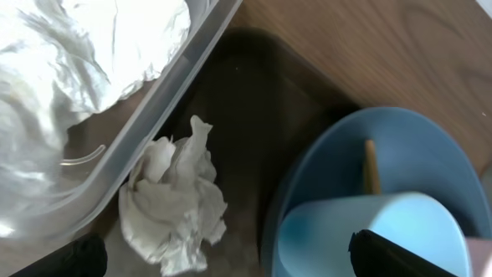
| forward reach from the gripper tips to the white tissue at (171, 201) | 1.7 inches |
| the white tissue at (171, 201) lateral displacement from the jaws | Left 1.1 inches |
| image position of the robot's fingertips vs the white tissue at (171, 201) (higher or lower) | Lower |
